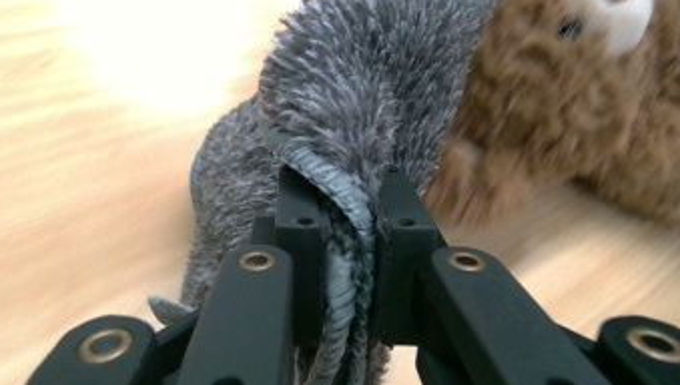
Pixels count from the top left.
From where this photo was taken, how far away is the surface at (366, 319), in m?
0.089 m
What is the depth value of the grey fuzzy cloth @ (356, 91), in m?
0.099 m
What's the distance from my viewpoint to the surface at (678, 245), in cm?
25.3 cm
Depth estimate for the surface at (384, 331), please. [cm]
8.6 cm
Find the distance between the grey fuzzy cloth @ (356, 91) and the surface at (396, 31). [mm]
17 mm
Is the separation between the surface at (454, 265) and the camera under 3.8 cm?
no
